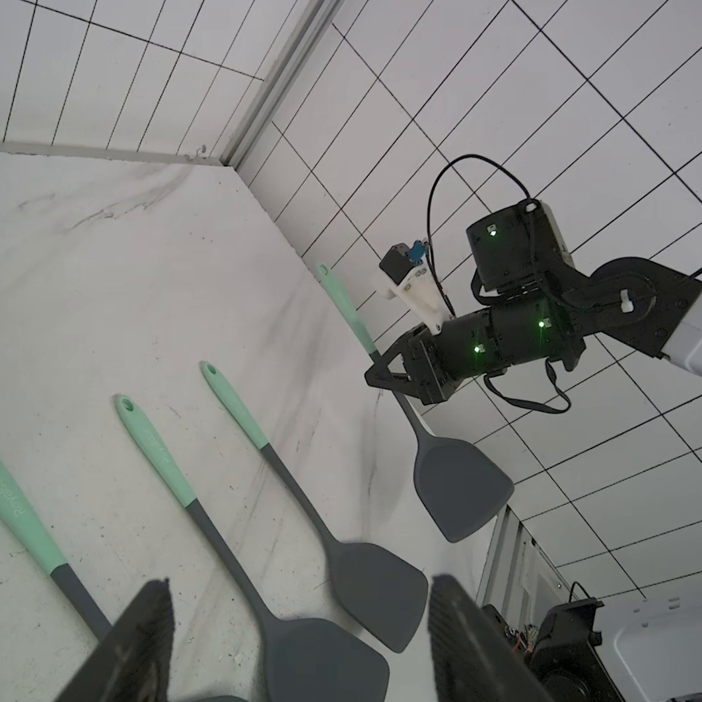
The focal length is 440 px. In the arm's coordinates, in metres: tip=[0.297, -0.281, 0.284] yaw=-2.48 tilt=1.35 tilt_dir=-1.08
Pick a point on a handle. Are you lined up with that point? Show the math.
Handle: pixel (135, 419)
Where the gripper would land if it went straight down: below the picture
Offset right in the picture ≈ 0.011 m
Offset up in the picture ≈ 0.207 m
Picture right, in the arm's axes = (cos(yaw), sin(yaw)) = (cos(-2.48), sin(-2.48)) = (-0.789, -0.614)
Picture up, in the arm's axes = (-sin(yaw), cos(yaw)) = (0.614, -0.789)
Move = offset right · picture right + offset up · picture up = 0.011 · (-0.789, -0.614) + 0.207 · (0.614, -0.789) = (0.118, -0.170) m
Goal = tip + move = (0.297, -0.281) + (0.118, -0.170) = (0.415, -0.451) m
Distance to move = √(0.118² + (-0.170)²) = 0.207 m
Lined up (within 0.02 m)? 0.207 ≥ 0.02, so no
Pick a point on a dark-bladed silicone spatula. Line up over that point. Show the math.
Dark-bladed silicone spatula: pixel (323, 669)
Where the gripper would land if it went straight down: below the picture
Offset right in the picture ≈ 0.210 m
Offset up in the picture ≈ 0.061 m
Picture right, in the arm's axes = (cos(yaw), sin(yaw)) = (cos(-2.48), sin(-2.48)) = (-0.789, -0.614)
Picture up, in the arm's axes = (-sin(yaw), cos(yaw)) = (0.614, -0.789)
Move = offset right · picture right + offset up · picture up = 0.210 · (-0.789, -0.614) + 0.061 · (0.614, -0.789) = (-0.128, -0.177) m
Goal = tip + move = (0.297, -0.281) + (-0.128, -0.177) = (0.169, -0.458) m
Distance to move = √((-0.128)² + (-0.177)²) = 0.218 m
Lined up before the move (within 0.02 m)? 0.218 ≥ 0.02, so no
